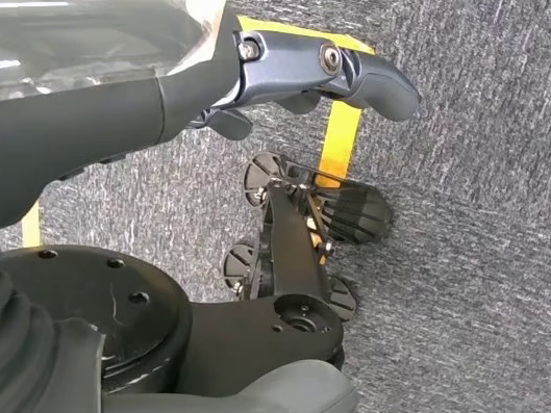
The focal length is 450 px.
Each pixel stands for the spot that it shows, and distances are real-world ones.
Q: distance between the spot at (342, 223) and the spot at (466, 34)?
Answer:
~10.5in.
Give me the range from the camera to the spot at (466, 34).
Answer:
~19.2in.
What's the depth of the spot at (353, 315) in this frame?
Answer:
~25.0in.
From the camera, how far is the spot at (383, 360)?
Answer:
~25.6in.
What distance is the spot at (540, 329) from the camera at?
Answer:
~22.5in.
